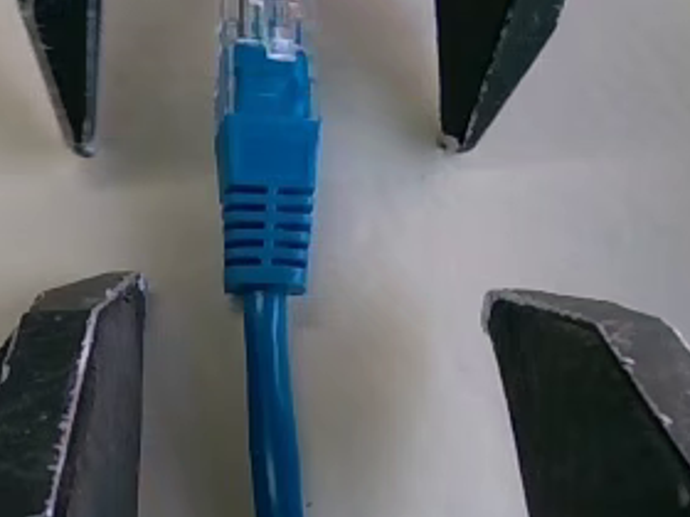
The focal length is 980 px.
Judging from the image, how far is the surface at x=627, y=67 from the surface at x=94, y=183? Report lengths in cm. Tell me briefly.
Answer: Around 7 centimetres.
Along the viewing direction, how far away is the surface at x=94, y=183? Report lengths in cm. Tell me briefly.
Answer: Close to 11 centimetres.
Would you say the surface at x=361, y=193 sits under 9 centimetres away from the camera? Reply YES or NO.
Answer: NO
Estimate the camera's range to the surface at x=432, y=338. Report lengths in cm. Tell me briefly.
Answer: About 12 centimetres.
